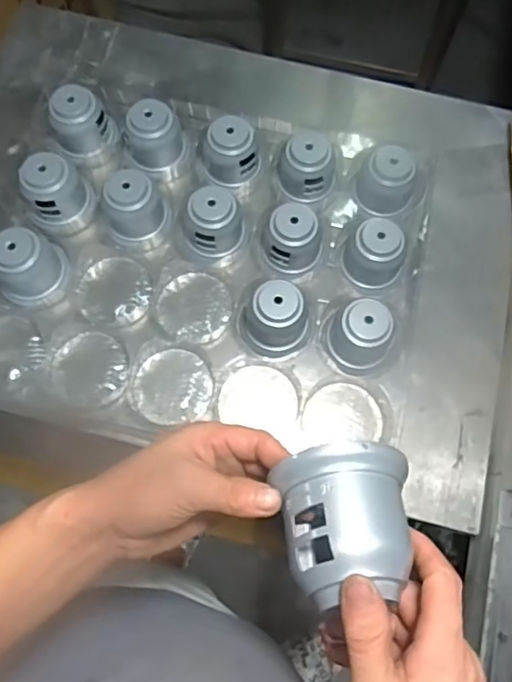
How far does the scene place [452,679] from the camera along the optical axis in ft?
0.976

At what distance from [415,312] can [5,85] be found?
0.691 meters

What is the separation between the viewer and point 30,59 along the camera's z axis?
2.912 ft

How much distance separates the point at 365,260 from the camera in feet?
2.365

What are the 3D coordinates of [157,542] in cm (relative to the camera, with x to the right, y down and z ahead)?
(-6.3, 12.9, 38.0)

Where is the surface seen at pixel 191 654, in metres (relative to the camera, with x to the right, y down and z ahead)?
(-0.045, 0.220, 0.419)

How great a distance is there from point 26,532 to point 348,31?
183.4cm

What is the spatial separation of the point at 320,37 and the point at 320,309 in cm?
139.4

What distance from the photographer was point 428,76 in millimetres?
1678

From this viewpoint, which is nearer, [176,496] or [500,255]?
[176,496]

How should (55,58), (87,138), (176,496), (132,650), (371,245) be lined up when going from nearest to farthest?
(176,496)
(132,650)
(371,245)
(87,138)
(55,58)

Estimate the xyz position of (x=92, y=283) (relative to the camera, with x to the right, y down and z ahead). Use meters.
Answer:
(-0.217, -0.077, 0.775)

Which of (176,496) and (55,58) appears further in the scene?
(55,58)

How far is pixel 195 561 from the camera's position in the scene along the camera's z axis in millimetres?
1433

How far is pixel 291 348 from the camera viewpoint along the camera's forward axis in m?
0.738

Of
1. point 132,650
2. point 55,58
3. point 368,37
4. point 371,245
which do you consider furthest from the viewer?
point 368,37

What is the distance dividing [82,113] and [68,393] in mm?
365

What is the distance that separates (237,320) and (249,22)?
1.796m

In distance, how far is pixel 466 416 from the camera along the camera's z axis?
72.4cm

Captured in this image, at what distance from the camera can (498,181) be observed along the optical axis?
0.810 meters

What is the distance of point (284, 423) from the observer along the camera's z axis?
2.362 ft

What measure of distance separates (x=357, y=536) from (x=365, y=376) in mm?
406
